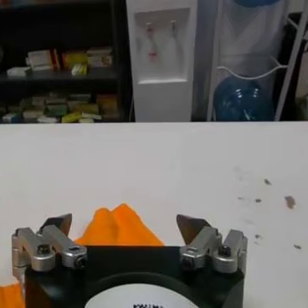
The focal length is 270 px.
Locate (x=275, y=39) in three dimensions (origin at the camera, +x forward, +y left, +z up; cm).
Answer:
(158.6, -64.5, 61.5)

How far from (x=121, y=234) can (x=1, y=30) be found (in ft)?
6.029

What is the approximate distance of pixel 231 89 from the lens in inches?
59.73

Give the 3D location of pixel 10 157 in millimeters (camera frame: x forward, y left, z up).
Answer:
(362, 203, -5)

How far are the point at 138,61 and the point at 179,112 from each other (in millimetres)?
343

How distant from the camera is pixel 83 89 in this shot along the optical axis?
5.826ft

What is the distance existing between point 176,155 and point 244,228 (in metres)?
0.125

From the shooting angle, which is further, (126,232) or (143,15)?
(143,15)

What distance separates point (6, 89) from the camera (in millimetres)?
1786

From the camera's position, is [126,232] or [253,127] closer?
[126,232]

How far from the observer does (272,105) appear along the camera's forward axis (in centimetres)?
149.1

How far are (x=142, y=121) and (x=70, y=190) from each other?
1228mm

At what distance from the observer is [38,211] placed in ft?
0.933

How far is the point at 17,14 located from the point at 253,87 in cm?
141.0

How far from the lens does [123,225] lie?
0.869 ft

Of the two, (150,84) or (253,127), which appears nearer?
(253,127)

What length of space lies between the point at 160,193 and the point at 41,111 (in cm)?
168.2

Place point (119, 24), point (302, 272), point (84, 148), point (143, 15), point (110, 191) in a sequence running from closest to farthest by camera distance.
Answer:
point (302, 272) → point (110, 191) → point (84, 148) → point (143, 15) → point (119, 24)

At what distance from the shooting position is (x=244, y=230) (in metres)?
0.266

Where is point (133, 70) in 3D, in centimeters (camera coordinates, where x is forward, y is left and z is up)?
(136.2, 10.6, 41.3)

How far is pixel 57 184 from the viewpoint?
317mm

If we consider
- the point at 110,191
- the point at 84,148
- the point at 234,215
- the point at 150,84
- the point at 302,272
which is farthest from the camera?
the point at 150,84

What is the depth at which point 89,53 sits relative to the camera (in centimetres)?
155.7
